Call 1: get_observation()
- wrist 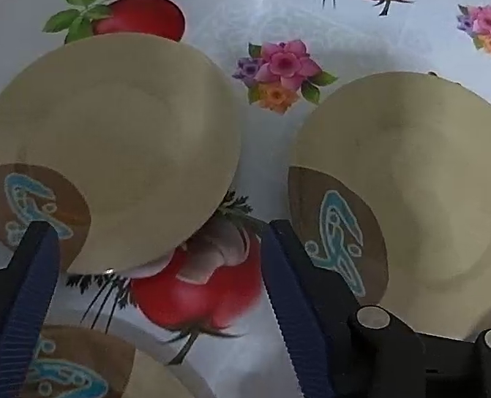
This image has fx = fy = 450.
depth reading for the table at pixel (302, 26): 11.0 inches
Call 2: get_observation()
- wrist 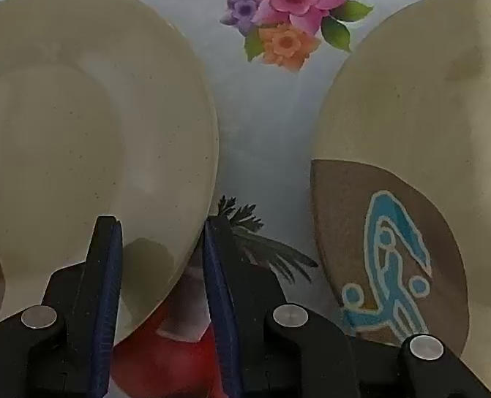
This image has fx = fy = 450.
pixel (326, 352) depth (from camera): 3.0 inches
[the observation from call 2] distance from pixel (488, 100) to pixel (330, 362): 4.7 inches
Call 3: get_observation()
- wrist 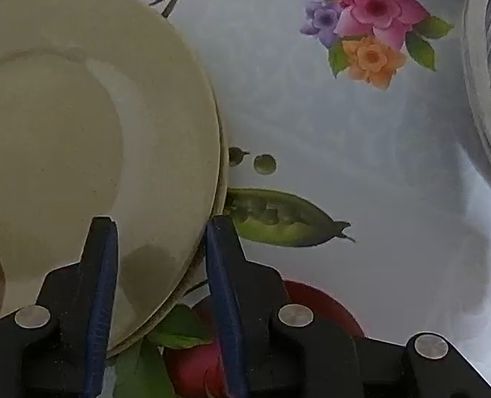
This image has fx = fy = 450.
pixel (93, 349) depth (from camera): 3.0 inches
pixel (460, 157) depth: 5.8 inches
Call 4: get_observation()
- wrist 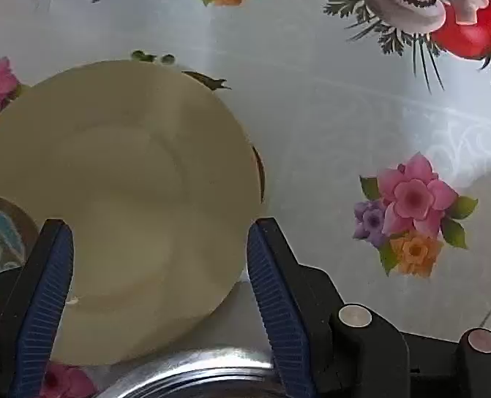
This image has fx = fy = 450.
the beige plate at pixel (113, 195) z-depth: 8.0 inches
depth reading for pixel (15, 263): 7.4 inches
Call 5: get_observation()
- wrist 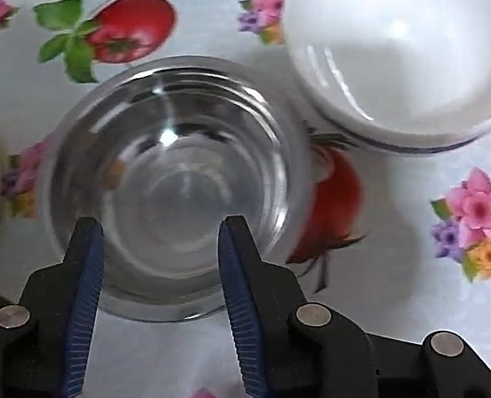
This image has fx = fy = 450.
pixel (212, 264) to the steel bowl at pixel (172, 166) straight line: 2.3 inches
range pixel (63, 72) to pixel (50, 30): 1.9 inches
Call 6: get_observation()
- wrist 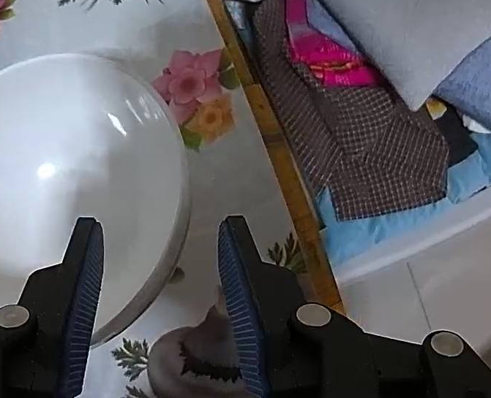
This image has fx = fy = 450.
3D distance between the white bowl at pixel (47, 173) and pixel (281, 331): 4.9 inches
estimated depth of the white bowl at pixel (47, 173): 6.6 inches
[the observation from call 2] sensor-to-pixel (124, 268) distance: 5.2 inches
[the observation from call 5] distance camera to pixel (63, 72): 10.9 inches
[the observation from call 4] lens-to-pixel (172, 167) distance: 8.0 inches
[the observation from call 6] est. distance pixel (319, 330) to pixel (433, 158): 17.7 inches
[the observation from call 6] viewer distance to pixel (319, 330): 3.2 inches
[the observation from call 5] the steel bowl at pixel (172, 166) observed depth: 9.4 inches
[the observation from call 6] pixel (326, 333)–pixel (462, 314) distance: 30.4 inches
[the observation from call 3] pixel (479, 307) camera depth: 5.4 inches
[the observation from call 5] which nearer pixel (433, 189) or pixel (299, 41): Pixel (299, 41)
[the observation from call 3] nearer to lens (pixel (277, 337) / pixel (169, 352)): Pixel (277, 337)
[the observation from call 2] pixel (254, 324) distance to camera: 3.3 inches
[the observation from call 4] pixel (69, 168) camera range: 8.2 inches
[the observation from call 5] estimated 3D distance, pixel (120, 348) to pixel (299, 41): 6.4 inches
